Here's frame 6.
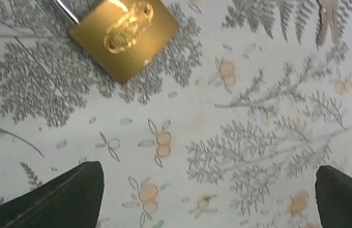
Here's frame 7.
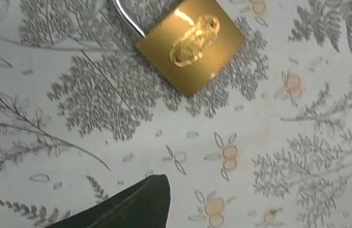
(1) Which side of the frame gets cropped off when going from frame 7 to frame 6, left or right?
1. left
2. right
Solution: 1. left
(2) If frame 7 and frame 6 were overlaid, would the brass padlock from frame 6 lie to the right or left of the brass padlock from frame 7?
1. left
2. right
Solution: 1. left
